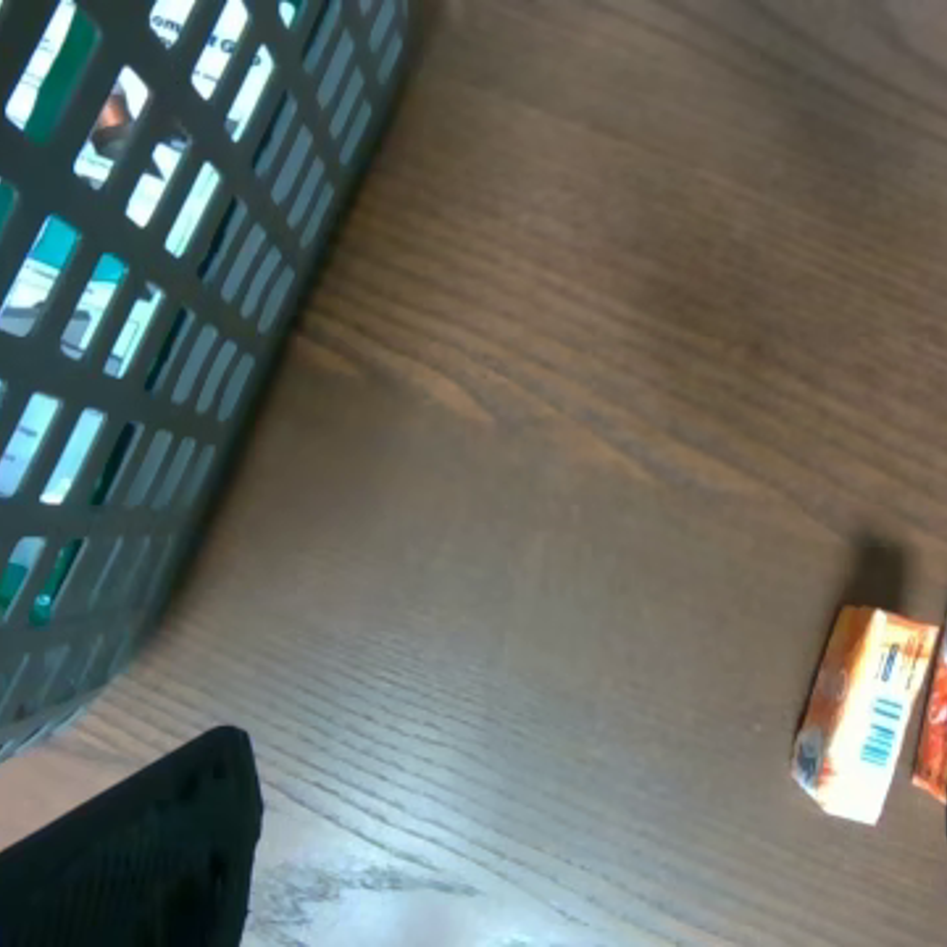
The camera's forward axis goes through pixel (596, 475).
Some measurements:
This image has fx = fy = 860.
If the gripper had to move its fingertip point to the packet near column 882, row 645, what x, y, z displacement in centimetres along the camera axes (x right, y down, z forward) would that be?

[10.4, 2.8, 21.3]

